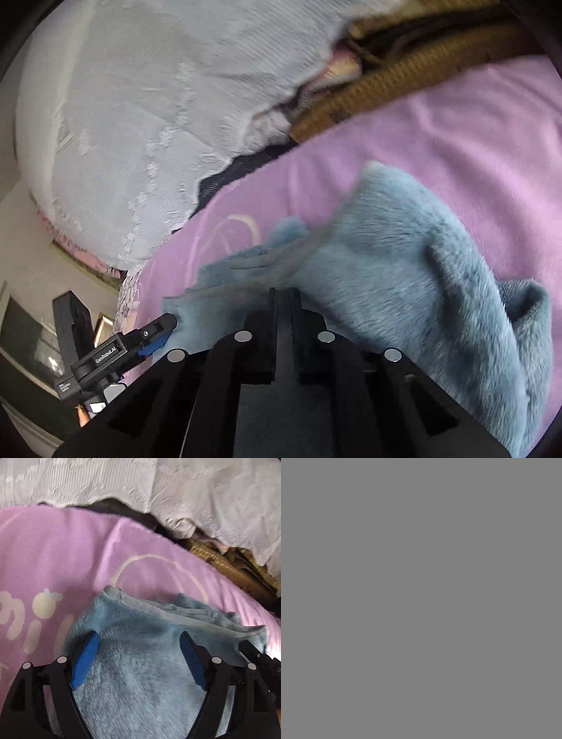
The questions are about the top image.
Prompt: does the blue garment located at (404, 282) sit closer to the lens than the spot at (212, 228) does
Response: Yes.

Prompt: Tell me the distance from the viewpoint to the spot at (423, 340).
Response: Approximately 65 mm.

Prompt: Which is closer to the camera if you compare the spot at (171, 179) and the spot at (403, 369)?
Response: The spot at (403, 369).

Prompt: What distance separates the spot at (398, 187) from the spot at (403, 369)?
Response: Approximately 70 mm.

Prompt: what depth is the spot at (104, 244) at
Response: Approximately 711 mm.

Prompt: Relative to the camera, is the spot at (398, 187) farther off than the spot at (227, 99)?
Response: No.

